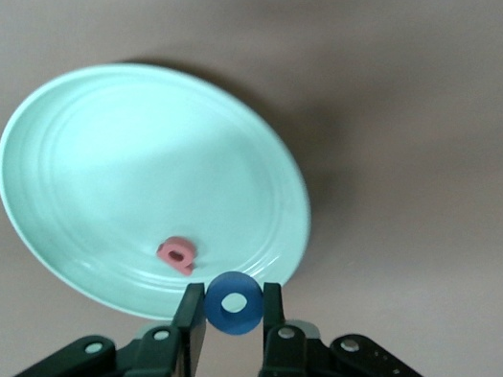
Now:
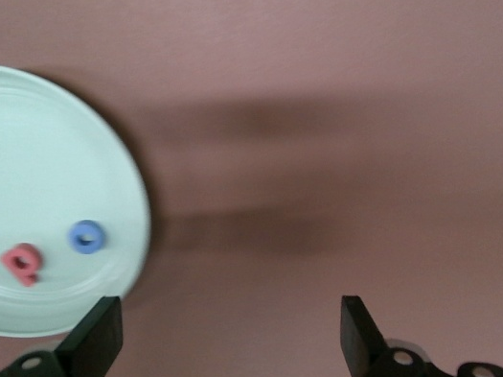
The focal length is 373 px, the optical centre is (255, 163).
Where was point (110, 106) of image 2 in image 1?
[237, 78]
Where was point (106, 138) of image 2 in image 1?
[246, 119]
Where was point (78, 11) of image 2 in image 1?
out of view
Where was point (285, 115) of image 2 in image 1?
[461, 43]
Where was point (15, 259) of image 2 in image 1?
[171, 253]
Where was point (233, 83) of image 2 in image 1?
[389, 15]
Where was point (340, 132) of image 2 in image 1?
out of view
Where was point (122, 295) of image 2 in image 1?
[288, 277]
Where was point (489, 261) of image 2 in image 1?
out of view
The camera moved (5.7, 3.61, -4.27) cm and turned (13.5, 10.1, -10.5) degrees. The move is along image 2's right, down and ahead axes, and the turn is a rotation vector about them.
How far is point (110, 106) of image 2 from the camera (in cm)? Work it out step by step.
Match in image 1: (237, 78)
Lens distortion: small
Corrected for the turn = (237, 78) rotated by (-13.5, -10.1, 10.5) degrees = (179, 158)
Parallax in x = 179 - 110 = 69 px
Pixels from centre = 179 - 255 = -76 px
Depth = (focal length * move right - pixels from centre * move ahead) / parallax = (373 * 5.7 - (-76) * (-4.27)) / 69 = (2126.1 - 324.52) / 69 = 1801.58 / 69 = 26.1 cm
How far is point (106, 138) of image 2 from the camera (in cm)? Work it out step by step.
Match in image 1: (246, 119)
Lens distortion: small
Corrected for the turn = (246, 119) rotated by (-13.5, -10.1, 10.5) degrees = (180, 200)
Parallax in x = 180 - 106 = 74 px
Pixels from centre = 180 - 255 = -75 px
Depth = (focal length * move right - pixels from centre * move ahead) / parallax = (373 * 5.7 - (-75) * (-4.27)) / 74 = (2126.1 - 320.25) / 74 = 1805.85 / 74 = 24.4 cm
